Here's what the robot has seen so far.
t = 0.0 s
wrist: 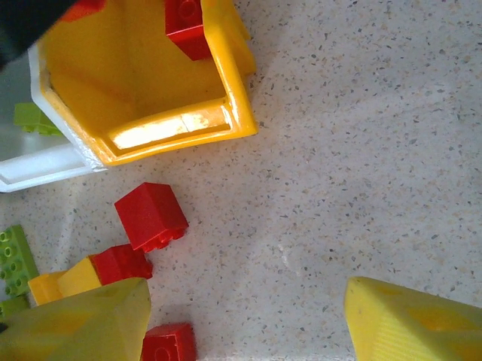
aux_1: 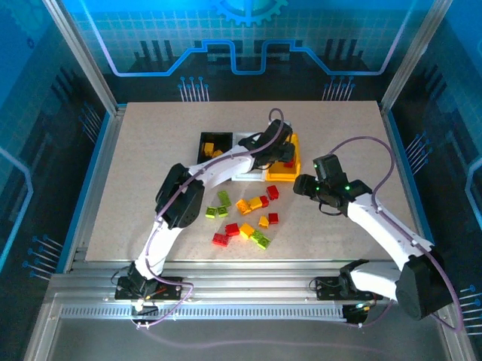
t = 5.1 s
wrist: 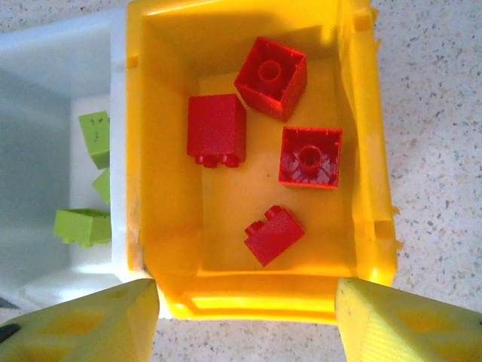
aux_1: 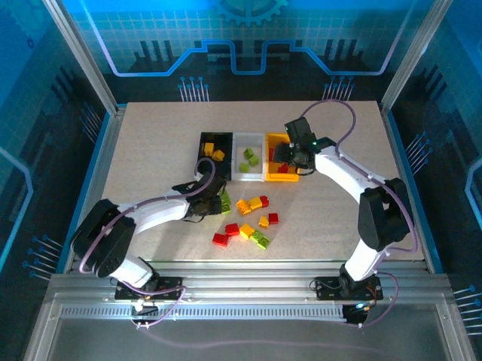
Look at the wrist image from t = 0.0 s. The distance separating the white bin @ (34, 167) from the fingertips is nine inches.
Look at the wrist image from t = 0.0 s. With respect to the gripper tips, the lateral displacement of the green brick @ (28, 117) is seven inches left.
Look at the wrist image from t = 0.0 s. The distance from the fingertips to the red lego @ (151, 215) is five inches.
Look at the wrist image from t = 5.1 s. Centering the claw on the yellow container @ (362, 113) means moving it two inches right and two inches up.
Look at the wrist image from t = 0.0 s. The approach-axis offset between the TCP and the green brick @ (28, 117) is seven inches.
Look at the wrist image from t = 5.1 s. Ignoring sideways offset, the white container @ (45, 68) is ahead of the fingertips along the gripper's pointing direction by six inches.
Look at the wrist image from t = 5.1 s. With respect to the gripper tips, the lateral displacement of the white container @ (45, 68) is five inches left.
